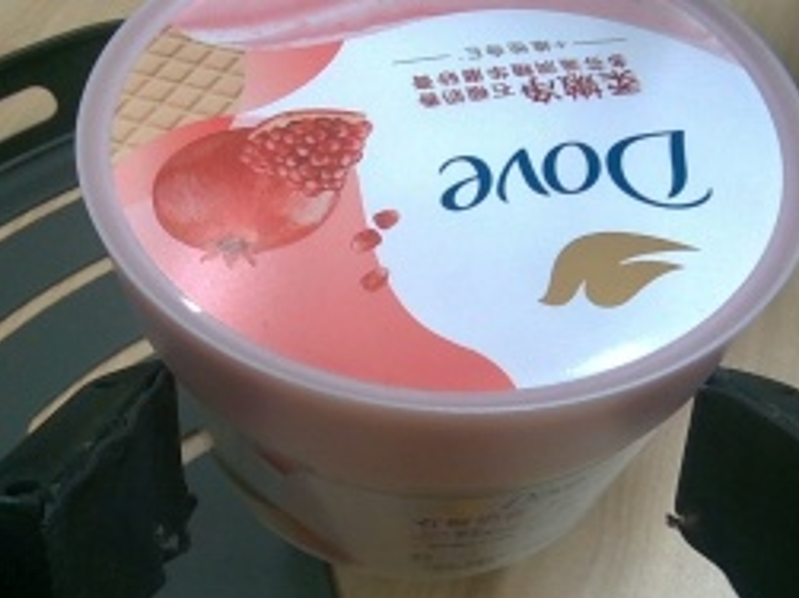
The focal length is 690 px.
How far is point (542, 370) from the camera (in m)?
0.06
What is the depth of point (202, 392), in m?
0.08
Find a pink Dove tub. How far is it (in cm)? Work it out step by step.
Location: (450, 208)
Opposite edges: (128, 289), (778, 289)
Span in pixels = 778 - 128 = 650 px
Physical span ≈ 6.4 cm
Depth = focal length · physical span / span in pixels = 690 · 6.4 / 650 = 6.8 cm
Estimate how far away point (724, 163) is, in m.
0.07
